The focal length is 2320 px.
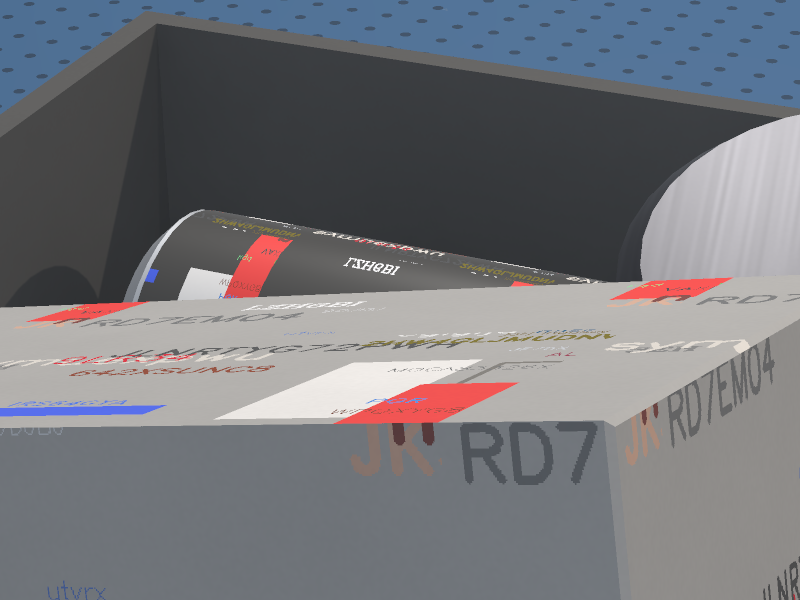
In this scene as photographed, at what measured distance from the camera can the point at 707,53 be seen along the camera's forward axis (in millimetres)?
663

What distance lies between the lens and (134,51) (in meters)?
0.478

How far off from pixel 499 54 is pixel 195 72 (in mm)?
193

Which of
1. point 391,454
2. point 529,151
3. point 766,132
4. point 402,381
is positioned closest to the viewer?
point 391,454

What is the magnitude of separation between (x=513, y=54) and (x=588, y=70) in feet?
0.079

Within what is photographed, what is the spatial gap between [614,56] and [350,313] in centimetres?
35.8

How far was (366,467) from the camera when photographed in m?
0.235

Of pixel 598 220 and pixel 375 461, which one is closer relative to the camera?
pixel 375 461

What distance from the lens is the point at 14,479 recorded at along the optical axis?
25.5 cm

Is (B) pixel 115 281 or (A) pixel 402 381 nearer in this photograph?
(A) pixel 402 381

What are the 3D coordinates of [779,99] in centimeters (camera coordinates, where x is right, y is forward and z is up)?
(10.4, 63.4, 5.5)

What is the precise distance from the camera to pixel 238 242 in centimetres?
43.8

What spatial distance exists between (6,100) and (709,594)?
0.428 metres

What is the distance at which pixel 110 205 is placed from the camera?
0.480 metres

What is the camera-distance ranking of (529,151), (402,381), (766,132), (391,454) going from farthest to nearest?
(529,151), (766,132), (402,381), (391,454)

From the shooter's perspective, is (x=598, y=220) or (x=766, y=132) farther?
(x=598, y=220)

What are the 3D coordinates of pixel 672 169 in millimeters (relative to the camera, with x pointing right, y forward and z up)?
(53, 452, 25)

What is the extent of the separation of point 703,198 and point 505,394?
142 mm

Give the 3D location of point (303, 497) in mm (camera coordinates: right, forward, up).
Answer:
(-10, 239, -20)

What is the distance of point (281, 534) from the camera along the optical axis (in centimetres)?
24.1

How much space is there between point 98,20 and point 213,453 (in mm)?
465

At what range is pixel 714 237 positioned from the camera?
37.0cm

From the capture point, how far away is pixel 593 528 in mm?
225
